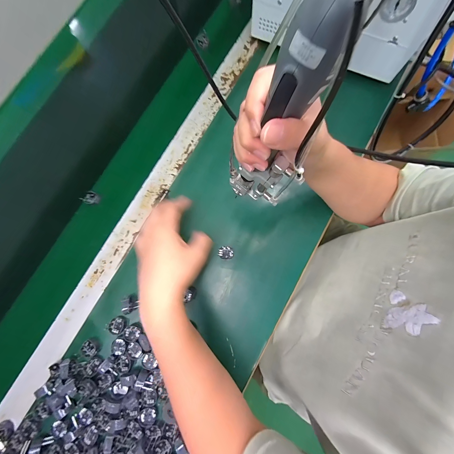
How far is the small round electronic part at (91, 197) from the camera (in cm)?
43.9
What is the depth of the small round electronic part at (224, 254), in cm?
40.2
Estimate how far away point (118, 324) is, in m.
0.381
